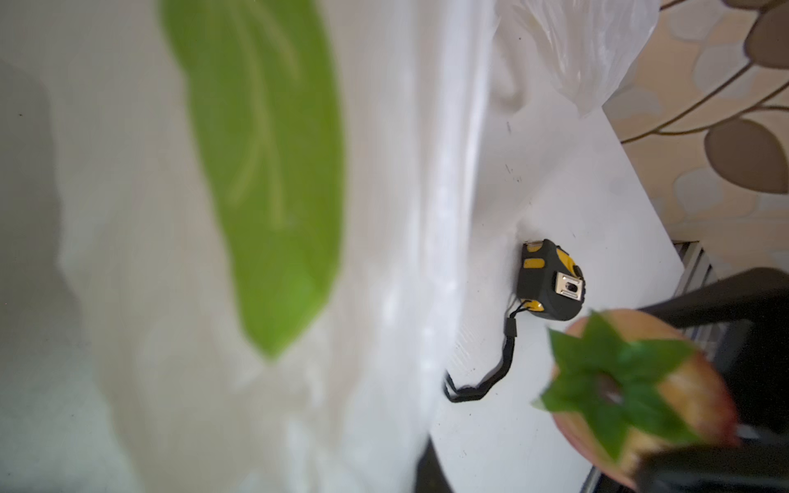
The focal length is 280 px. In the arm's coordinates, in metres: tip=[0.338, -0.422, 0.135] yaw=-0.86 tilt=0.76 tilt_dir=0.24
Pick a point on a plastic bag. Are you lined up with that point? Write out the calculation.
Plastic bag: at (351, 428)
Where the gripper would land if lowered vertically: (327, 353)
Gap right in the image ~ 0.017 m
Gap up in the image ~ -0.045 m
Image right, in the arm's axes = (cos(yaw), sin(yaw)) = (cos(-0.86), sin(-0.86)) = (0.652, -0.758)
Image up, in the arm's axes = (-sin(yaw), cos(yaw)) = (0.758, 0.652)
Move = gap right * image right + gap up * image up = 0.017 * (0.652, -0.758) + (-0.045) * (0.758, 0.652) = (-0.023, -0.042) m
New position = tip + move = (0.338, -0.422) + (-0.023, -0.042) = (0.315, -0.464) m
Length of the move = sqrt((-0.023)**2 + (-0.042)**2) = 0.048 m
Lined up (within 0.02 m)? 0.048 >= 0.02, so no
